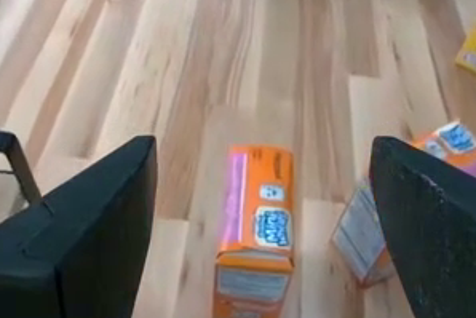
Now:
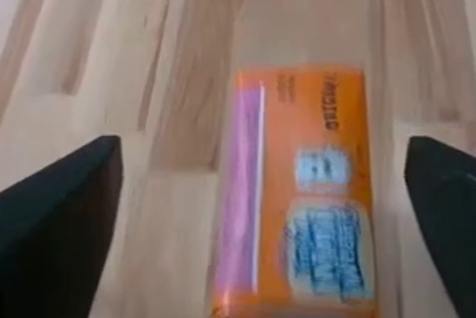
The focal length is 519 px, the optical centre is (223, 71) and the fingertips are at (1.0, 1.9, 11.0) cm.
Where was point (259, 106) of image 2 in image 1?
[243, 162]
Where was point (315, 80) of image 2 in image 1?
[271, 152]
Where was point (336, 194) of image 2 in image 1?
[277, 205]
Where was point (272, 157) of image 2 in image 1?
[249, 185]
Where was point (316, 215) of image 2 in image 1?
[269, 212]
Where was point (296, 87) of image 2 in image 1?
[262, 154]
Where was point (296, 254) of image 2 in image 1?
[259, 228]
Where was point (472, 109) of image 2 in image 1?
[349, 196]
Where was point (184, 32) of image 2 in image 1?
[170, 126]
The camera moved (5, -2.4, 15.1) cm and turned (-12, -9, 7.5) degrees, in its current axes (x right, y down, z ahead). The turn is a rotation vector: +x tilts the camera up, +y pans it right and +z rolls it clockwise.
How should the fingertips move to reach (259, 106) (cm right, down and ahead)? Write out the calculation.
Same point in image 1: (243, 162)
Lens distortion: small
Without the rotation = (243, 162) rotated by (12, 9, -7.5) degrees = (330, 44)
Shift in x = 330 − 259 = 71 px
Pixels from centre = 330 − 223 = 107 px
Depth = (focal length × move right − pixels from centre × move ahead) / shift = (519 × 5 − 107 × 15.1) / 71 = (2595 − 1615.7) / 71 = 979.3 / 71 = 13.8 cm
Right of the camera = (x − centre x) × depth / focal length = (259 − 223) × 13.8 / 519 = 1.0 cm
Down from the camera = (y − centre y) × depth / focal length = (106 − 71) × 13.8 / 519 = 0.9 cm
From the fingertips = (right, down, depth) − fingertips = (1.0, 0.9, 13.8) − (1.0, 1.9, 11.0) = (0.0, -1.0, 2.8) cm
Between the fingers? no
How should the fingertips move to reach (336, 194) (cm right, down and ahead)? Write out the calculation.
Same point in image 1: (277, 205)
Lens distortion: small
Without the rotation = (277, 205) rotated by (12, 9, -7.5) degrees = (369, 82)
Shift in y = 82 − 194 = -112 px
Pixels from centre = 82 − 71 = 11 px
Depth = (focal length × move down − pixels from centre × move ahead) / shift = (519 × (-2.4) − 11 × 15.1) / (-112) = (-1245.6 − 166.1) / (-112) = -1411.7 / (-112) = 12.6 cm
Right of the camera = (x − centre x) × depth / focal length = (336 − 223) × 12.6 / 519 = 2.7 cm
Down from the camera = (y − centre y) × depth / focal length = (194 − 71) × 12.6 / 519 = 3.0 cm
From the fingertips = (right, down, depth) − fingertips = (2.7, 3.0, 12.6) − (1.0, 1.9, 11.0) = (1.7, 1.1, 1.6) cm
Between the fingers? maybe
